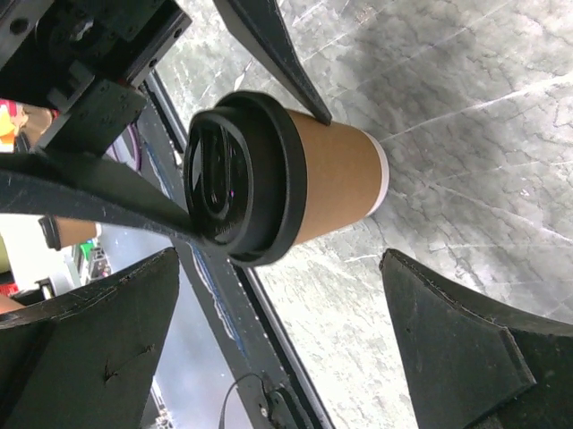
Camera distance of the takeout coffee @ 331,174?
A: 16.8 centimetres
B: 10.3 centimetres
A
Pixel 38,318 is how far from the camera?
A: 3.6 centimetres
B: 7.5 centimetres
B
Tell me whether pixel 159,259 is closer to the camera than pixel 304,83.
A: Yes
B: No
A
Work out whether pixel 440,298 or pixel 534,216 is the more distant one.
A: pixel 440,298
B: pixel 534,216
B
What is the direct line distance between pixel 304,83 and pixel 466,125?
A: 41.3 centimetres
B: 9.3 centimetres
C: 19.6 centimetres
B
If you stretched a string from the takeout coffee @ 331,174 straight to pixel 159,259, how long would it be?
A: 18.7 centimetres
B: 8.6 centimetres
B
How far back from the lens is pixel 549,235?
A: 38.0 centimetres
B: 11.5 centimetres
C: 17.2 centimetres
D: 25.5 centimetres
C
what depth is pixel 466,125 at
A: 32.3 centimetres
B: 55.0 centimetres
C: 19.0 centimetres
C
